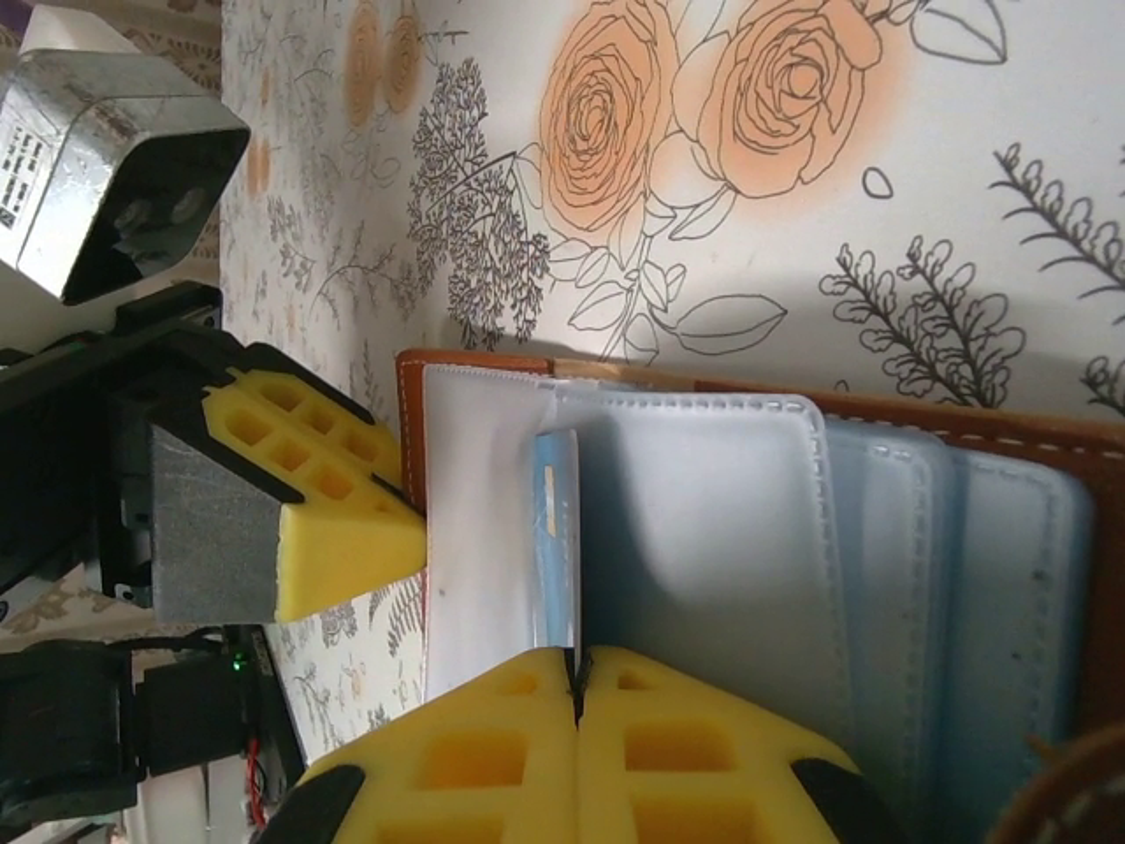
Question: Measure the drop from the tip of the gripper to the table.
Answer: 2 centimeters

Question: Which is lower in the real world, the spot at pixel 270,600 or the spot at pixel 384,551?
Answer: the spot at pixel 384,551

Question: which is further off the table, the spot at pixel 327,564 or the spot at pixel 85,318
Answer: the spot at pixel 85,318

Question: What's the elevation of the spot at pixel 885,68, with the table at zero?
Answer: 0 centimeters

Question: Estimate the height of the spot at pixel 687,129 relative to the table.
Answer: 0 centimeters

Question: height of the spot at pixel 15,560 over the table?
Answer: 9 centimeters

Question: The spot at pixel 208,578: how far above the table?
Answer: 6 centimeters

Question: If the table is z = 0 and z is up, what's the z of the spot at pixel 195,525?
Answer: 6 centimeters

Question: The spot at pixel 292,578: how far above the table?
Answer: 4 centimeters

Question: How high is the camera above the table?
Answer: 7 centimeters

